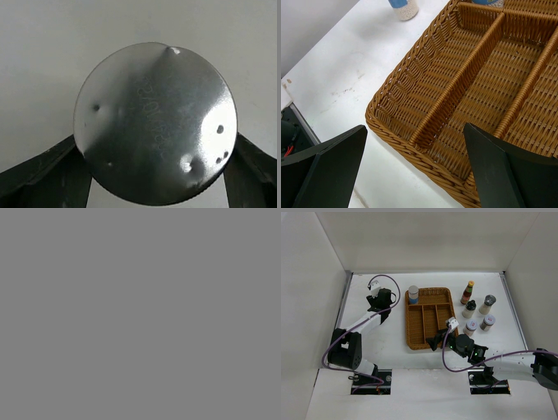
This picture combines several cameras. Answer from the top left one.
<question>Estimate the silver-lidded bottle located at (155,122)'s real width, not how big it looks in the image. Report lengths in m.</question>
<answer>0.057m</answer>
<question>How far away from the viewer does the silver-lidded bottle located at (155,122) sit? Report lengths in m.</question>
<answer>0.109m</answer>
